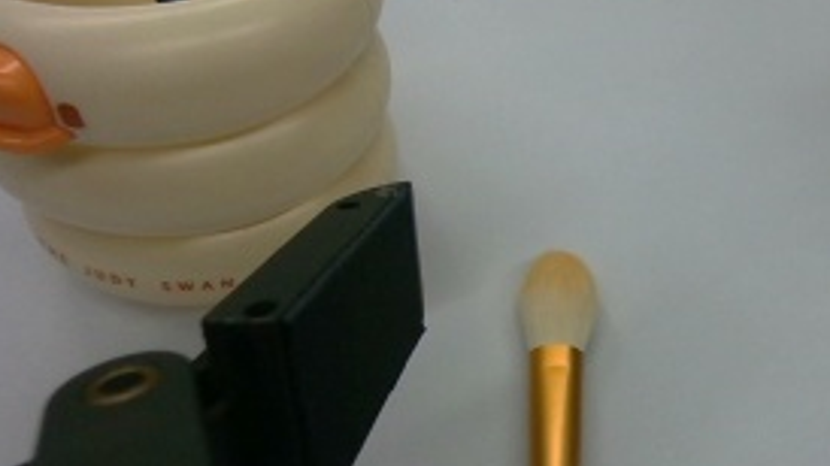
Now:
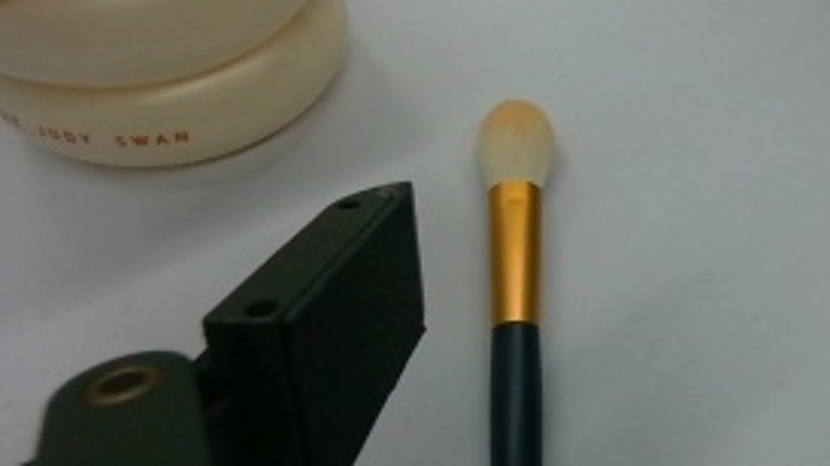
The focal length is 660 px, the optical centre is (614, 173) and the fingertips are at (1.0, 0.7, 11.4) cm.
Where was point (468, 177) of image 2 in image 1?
[508, 327]
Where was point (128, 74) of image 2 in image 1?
[185, 227]
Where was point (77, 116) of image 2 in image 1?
[125, 261]
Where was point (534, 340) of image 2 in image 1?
out of view
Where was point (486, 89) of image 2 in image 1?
[528, 230]
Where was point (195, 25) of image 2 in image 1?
[258, 183]
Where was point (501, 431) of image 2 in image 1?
out of view
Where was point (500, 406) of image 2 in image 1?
out of view
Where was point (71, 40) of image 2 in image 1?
[136, 198]
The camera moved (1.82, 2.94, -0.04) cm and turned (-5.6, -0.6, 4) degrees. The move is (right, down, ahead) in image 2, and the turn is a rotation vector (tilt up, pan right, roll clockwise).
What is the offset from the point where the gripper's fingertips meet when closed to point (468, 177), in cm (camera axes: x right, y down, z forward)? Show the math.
Match in image 1: (508, 327)
Lens distortion: small
With the camera's turn undone = (508, 327) rotated by (5.6, 0.6, -4) degrees = (525, 267)
Shift in y = 267 - 177 = 90 px
Pixels from centre = 267 - 173 = 94 px
Depth = (focal length × move down - pixels from centre × move ahead) / shift = (660 × 2.94 - 94 × (-0.04)) / 90 = (1940.4 - (-3.76)) / 90 = 1944.16 / 90 = 21.6 cm
Right of the camera = (x - centre x) × depth / focal length = (468 - 614) × 21.6 / 660 = -4.8 cm
Down from the camera = (y - centre y) × depth / focal length = (177 - 173) × 21.6 / 660 = 0.1 cm
From the fingertips = (right, down, depth) - fingertips = (-4.8, 0.1, 21.6) - (1.0, 0.7, 11.4) = (-5.8, -0.6, 10.2) cm
Is that point where the fingertips would close? no
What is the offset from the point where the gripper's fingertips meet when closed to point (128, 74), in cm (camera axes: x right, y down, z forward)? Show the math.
Match in image 1: (185, 227)
Lens distortion: small
With the camera's turn undone = (185, 227) rotated by (5.6, 0.6, -4) degrees = (200, 191)
Shift in y = 191 - 74 = 117 px
Pixels from centre = 191 - 173 = 18 px
Depth = (focal length × move down - pixels from centre × move ahead) / shift = (660 × 2.94 - 18 × (-0.04)) / 117 = (1940.4 - (-0.72)) / 117 = 1941.12 / 117 = 16.6 cm
Right of the camera ≈ -12.4 cm
Down from the camera ≈ -2.5 cm
From the fingertips = (right, down, depth) - fingertips = (-12.4, -2.5, 16.6) - (1.0, 0.7, 11.4) = (-13.4, -3.2, 5.2) cm
Is that point where the fingertips would close? no
